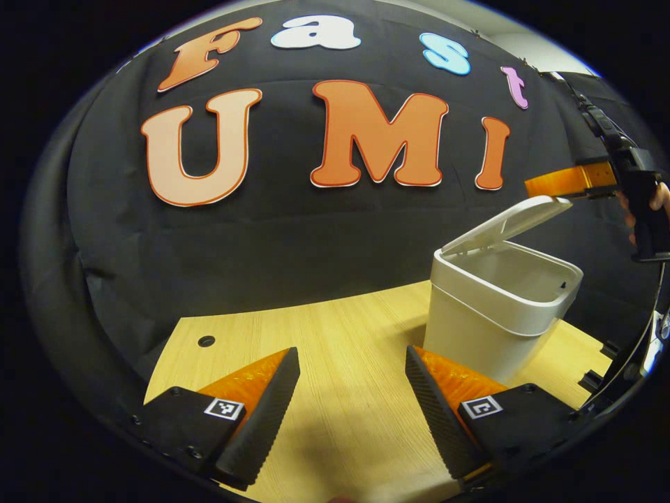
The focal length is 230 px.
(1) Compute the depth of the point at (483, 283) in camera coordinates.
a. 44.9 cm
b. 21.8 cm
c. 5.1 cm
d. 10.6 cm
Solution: b. 21.8 cm
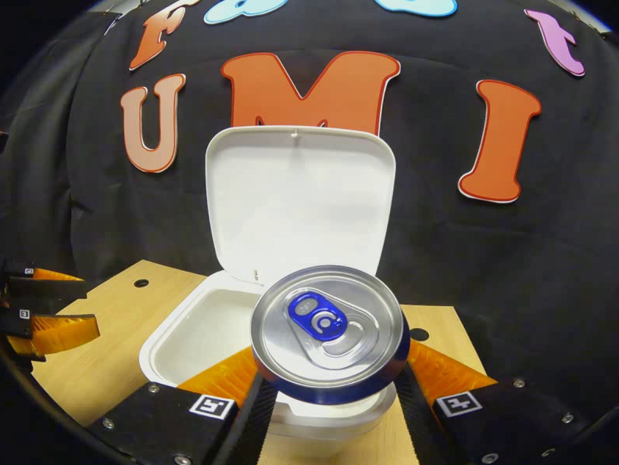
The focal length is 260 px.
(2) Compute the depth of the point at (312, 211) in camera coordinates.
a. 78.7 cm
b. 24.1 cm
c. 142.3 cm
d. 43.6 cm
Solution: b. 24.1 cm
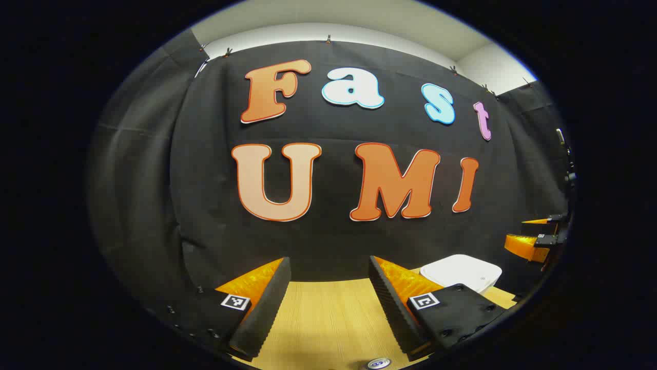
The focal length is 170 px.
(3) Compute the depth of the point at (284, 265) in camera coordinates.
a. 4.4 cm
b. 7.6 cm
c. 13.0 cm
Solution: c. 13.0 cm
